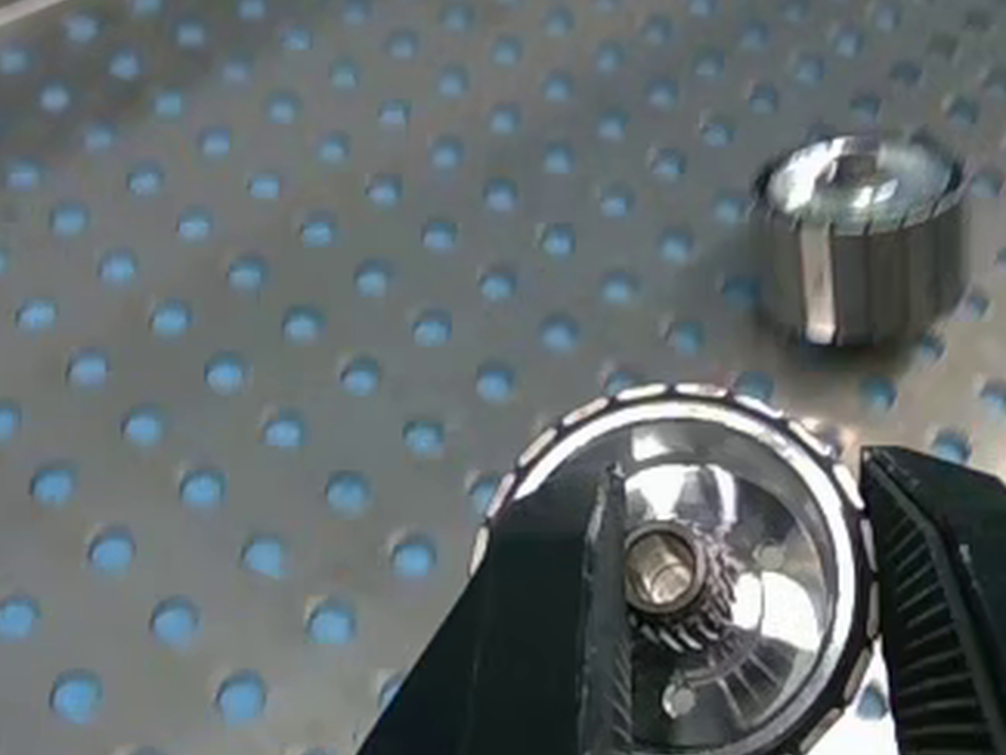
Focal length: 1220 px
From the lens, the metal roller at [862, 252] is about 21.4 centimetres away.
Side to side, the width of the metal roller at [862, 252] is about 3.8 centimetres.
